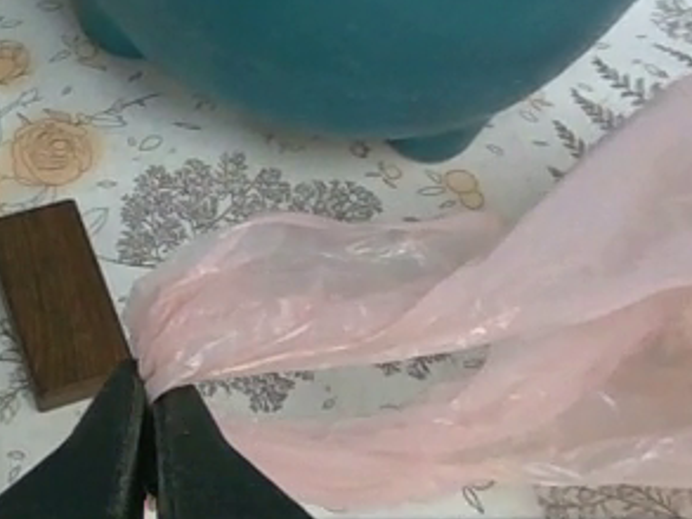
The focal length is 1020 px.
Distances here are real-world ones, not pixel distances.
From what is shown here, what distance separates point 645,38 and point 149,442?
0.35 metres

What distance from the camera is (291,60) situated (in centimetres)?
28.8

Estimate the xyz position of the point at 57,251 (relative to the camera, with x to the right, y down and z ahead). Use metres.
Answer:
(-0.087, -0.002, 0.298)

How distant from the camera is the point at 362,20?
0.27 m

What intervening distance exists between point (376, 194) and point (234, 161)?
0.05 meters

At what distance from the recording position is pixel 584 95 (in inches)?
15.69

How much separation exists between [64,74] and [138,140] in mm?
36

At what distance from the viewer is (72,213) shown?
30.4 cm

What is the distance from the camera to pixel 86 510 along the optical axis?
87mm

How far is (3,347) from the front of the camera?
29.4cm

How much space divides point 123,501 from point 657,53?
36.8cm

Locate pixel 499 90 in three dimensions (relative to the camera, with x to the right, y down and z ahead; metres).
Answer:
(0.045, -0.051, 0.320)

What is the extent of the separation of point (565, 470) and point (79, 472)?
8.24 inches

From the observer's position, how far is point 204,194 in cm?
33.6

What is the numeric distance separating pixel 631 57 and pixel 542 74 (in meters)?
0.10

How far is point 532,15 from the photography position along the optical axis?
280mm

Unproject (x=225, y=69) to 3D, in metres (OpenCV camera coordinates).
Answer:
(-0.037, -0.057, 0.300)

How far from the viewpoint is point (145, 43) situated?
311 millimetres
